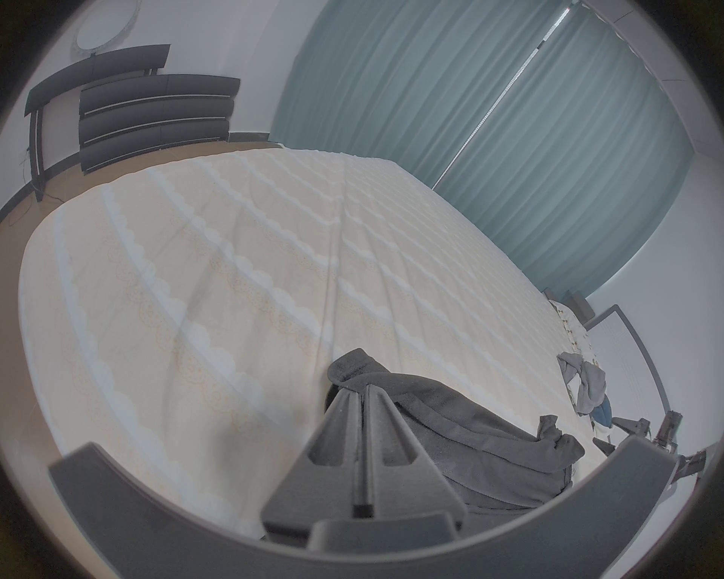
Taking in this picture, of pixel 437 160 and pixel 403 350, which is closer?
pixel 403 350

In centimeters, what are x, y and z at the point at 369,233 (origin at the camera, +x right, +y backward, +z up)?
(1.6, -33.0, 9.7)

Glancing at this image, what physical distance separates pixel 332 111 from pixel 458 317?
1871 mm

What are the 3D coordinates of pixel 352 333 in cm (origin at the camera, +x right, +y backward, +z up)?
(-0.8, -18.9, -4.3)

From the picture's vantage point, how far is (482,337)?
301 mm

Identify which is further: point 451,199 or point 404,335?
point 451,199

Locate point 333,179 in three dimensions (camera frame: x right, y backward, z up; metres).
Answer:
(-0.064, -0.420, 0.258)

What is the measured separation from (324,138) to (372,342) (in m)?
1.894

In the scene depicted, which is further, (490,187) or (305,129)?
(305,129)

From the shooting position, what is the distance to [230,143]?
1.323 m

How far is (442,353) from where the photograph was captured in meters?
0.231

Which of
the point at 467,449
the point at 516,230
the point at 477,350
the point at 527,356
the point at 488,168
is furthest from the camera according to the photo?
the point at 516,230

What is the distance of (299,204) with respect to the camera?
11.53 inches

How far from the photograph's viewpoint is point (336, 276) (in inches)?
8.89

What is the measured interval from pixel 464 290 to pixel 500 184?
1.282m

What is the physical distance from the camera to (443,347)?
0.238 m

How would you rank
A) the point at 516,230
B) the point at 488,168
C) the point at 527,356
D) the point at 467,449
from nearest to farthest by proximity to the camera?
the point at 467,449 → the point at 527,356 → the point at 488,168 → the point at 516,230

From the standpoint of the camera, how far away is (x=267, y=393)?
12.1 cm

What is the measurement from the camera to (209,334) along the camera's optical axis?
0.405 ft

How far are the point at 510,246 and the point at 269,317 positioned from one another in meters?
1.720

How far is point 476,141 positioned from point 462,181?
12.08 inches

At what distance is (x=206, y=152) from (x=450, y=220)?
1.784 m

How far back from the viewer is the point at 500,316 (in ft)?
1.298
